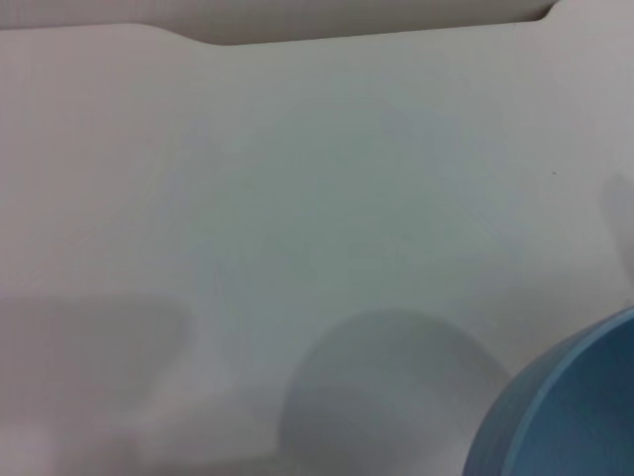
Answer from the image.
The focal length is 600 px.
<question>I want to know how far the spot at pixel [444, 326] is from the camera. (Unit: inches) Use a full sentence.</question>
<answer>Looking through the camera, the spot at pixel [444, 326] is about 12.8in away.</answer>
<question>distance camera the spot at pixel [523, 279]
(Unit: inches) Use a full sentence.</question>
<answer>Relative to the camera, the spot at pixel [523, 279] sits at a depth of 14.2in.</answer>
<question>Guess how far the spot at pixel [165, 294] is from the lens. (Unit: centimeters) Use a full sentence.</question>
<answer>From the viewpoint of this photo, the spot at pixel [165, 294] is 30.9cm away.</answer>
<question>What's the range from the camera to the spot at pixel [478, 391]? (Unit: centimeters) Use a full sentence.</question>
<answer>Along the camera's viewing axis, the spot at pixel [478, 391] is 31.4cm out.</answer>
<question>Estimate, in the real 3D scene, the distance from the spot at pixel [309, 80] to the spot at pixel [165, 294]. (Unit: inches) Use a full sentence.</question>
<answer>As the crow flies, the spot at pixel [309, 80] to the spot at pixel [165, 294] is 6.6in.</answer>
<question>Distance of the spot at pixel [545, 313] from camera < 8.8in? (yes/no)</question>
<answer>No.</answer>
